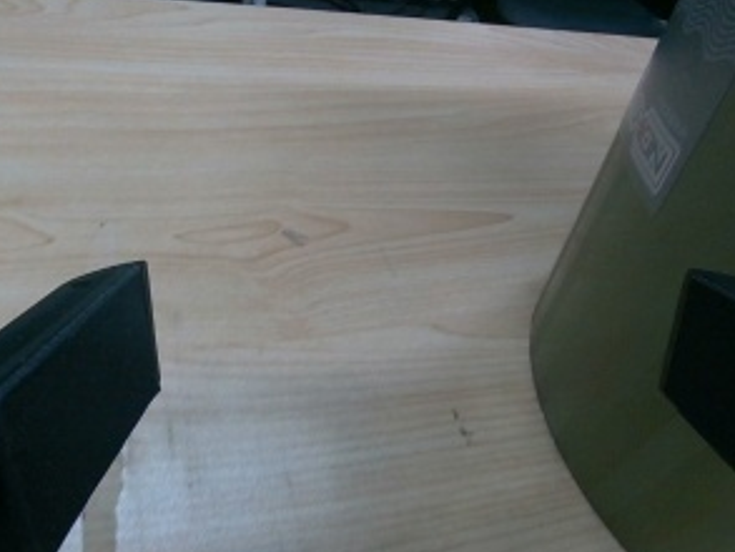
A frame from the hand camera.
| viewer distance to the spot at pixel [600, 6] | 0.998m |
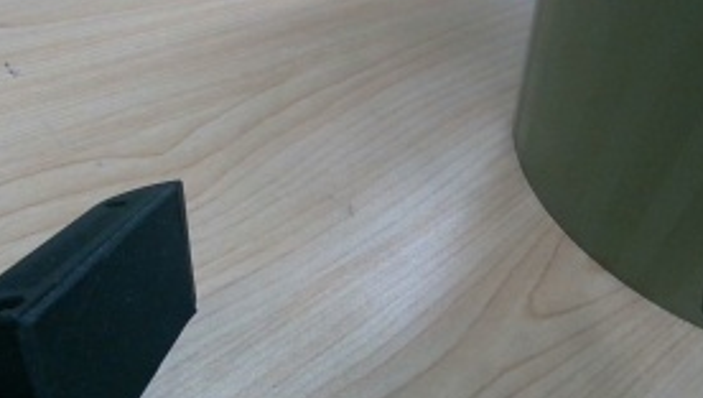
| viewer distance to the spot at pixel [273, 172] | 0.184m |
